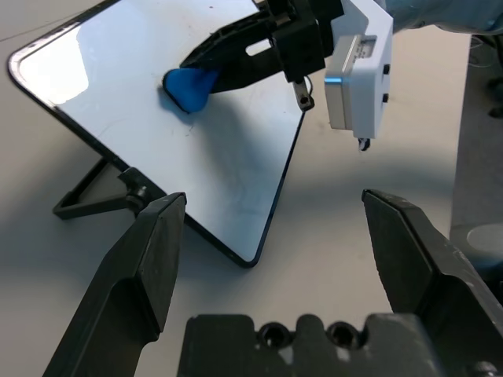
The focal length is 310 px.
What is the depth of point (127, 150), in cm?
10.5
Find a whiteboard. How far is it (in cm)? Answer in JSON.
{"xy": [222, 155], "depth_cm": 14.0}
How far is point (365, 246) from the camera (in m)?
0.150
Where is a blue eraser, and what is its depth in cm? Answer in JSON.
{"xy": [189, 86], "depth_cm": 12.3}
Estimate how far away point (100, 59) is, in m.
0.107
